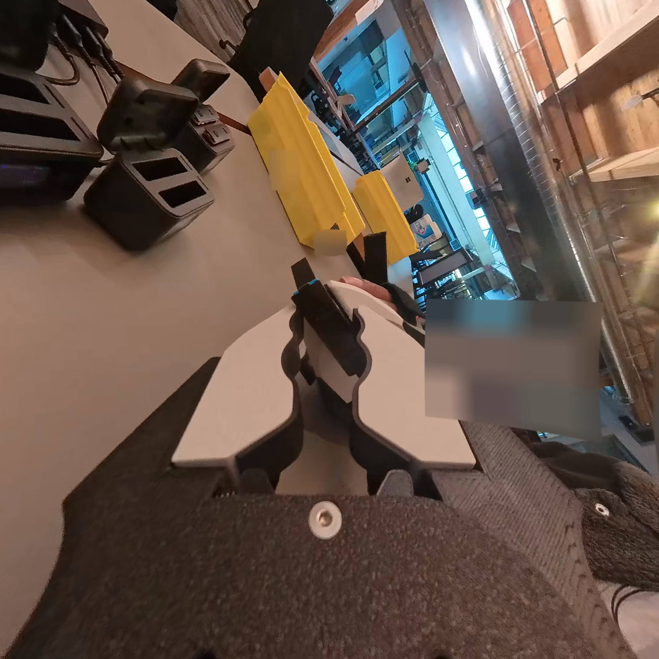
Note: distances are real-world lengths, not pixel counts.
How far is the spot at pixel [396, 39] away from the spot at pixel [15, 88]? 6.76 m
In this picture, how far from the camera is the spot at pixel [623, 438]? 4.49 m
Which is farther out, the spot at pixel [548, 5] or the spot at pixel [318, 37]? the spot at pixel [548, 5]
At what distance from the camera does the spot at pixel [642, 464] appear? 4.09 m
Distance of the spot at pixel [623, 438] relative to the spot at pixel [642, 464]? 0.49 m
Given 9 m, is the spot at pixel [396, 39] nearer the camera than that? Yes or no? yes
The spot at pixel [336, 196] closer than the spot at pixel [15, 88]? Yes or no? no
